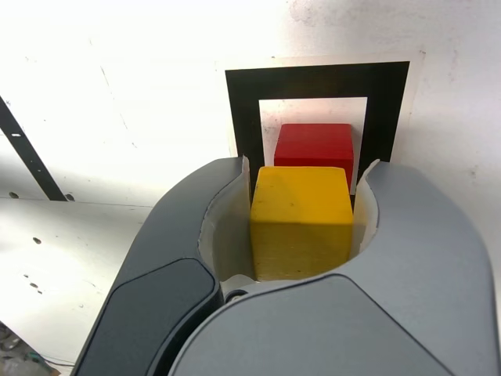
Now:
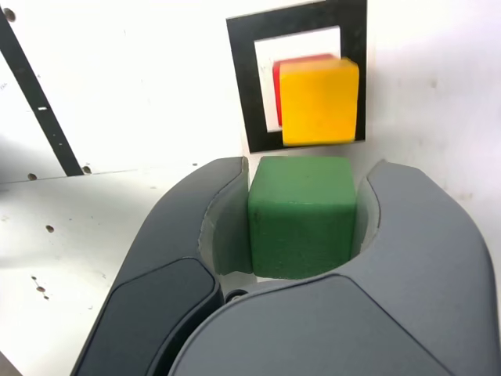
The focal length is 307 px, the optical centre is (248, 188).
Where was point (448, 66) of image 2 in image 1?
[496, 156]
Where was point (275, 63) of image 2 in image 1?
[282, 125]
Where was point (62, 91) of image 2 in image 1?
[36, 120]
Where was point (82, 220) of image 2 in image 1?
[69, 239]
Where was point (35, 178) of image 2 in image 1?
[17, 197]
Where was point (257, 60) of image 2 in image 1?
[261, 120]
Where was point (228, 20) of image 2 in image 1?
[227, 72]
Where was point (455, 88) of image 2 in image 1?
[498, 180]
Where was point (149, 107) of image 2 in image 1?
[135, 150]
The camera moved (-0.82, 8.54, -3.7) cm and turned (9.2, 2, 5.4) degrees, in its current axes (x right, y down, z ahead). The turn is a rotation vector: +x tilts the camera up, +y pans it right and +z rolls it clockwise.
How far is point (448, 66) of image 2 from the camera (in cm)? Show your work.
Match in image 1: (496, 156)
Lens distortion: small
Corrected for the turn = (496, 156) rotated by (-9.2, -2, -5.4) degrees = (475, 184)
Disparity in y = 184 − 66 = 118 px
Pixels from centre = 184 − 188 = -4 px
Depth = (focal length × move down − pixels from centre × move ahead) / disparity = (307 × 8.54 − (-4) × (-3.7)) / 118 = (2621.78 − 14.8) / 118 = 2606.98 / 118 = 22.1 cm
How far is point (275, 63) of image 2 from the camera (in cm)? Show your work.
Match in image 1: (282, 125)
Lens distortion: small
Corrected for the turn = (282, 125) rotated by (-9.2, -2, -5.4) degrees = (267, 173)
Disparity in y = 173 − 63 = 110 px
Pixels from centre = 173 − 188 = -15 px
Depth = (focal length × move down − pixels from centre × move ahead) / disparity = (307 × 8.54 − (-15) × (-3.7)) / 110 = (2621.78 − 55.5) / 110 = 2566.28 / 110 = 23.3 cm
